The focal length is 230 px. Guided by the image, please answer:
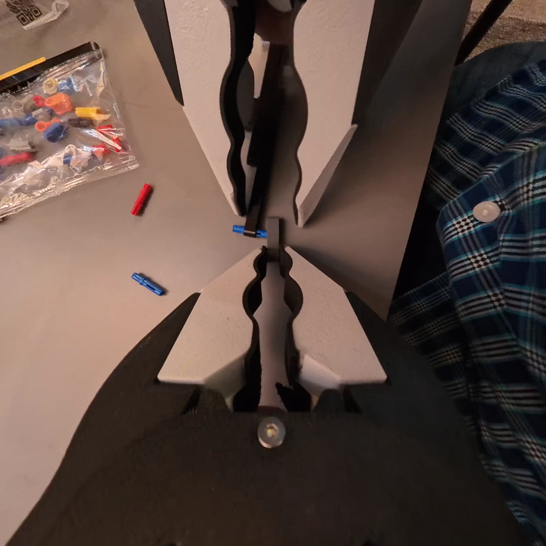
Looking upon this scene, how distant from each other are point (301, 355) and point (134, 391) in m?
0.047

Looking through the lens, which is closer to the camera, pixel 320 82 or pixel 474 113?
pixel 320 82

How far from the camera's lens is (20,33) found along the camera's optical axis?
168 millimetres

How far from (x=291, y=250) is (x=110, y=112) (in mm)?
171

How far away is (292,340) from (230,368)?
0.069 feet

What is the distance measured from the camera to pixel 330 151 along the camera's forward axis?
0.333 ft

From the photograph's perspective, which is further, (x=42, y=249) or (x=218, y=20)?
(x=42, y=249)

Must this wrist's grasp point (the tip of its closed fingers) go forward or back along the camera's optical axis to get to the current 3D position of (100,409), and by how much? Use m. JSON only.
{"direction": "back", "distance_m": 0.095}

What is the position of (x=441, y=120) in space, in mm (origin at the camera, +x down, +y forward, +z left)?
(-136, 205, -150)

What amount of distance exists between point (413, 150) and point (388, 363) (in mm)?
148

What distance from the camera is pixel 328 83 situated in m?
0.085

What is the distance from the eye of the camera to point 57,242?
6.50 inches

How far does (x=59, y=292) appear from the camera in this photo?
0.534 ft

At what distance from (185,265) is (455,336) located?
0.640ft

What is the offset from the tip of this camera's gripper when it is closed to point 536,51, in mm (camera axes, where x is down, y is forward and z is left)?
(-175, 45, -227)

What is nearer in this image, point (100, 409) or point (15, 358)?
point (100, 409)

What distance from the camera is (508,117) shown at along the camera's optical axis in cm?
17.6

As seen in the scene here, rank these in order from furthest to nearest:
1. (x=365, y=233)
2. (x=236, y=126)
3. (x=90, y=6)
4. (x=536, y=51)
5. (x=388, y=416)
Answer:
1. (x=536, y=51)
2. (x=90, y=6)
3. (x=365, y=233)
4. (x=236, y=126)
5. (x=388, y=416)

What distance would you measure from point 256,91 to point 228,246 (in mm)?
111

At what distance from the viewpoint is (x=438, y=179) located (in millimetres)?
194

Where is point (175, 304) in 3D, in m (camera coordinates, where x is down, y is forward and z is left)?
(0.022, 0.157, 0.066)

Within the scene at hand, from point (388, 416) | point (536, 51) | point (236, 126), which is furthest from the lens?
point (536, 51)

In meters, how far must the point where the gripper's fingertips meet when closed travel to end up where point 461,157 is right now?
0.176

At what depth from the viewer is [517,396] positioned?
0.106 m

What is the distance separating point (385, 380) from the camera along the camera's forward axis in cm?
6.3

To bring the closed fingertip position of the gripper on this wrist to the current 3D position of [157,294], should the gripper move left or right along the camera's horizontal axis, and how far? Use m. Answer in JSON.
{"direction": "left", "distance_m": 0.077}

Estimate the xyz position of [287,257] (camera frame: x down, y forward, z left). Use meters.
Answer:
(-0.008, 0.119, -0.008)
